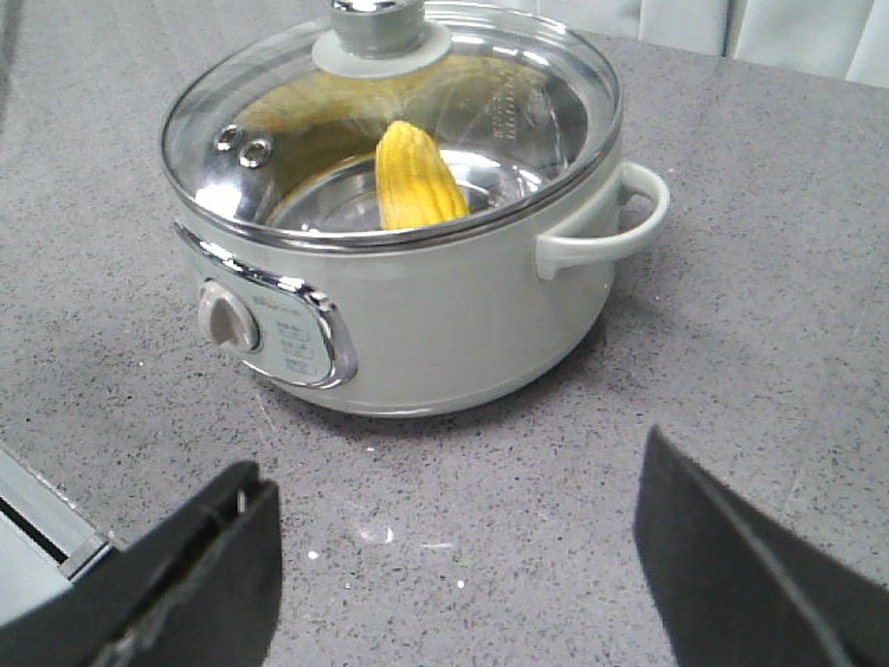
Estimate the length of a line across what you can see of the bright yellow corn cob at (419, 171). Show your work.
Real size ≈ 4.3 cm
Edges: (376, 179), (449, 167)
Apparent size = √((449 − 376)² + (179 − 167)²) = 74 px
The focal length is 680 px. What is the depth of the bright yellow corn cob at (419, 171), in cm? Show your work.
Depth = focal length × real size ÷ apparent size = 680 × 4.3 ÷ 74 = 39.5 cm
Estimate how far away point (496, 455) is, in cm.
36.6
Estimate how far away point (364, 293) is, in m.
0.297
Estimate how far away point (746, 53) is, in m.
0.643
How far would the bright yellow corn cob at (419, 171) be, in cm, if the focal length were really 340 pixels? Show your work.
Depth = focal length × real size ÷ apparent size = 340 × 4.3 ÷ 74 = 19.8 cm
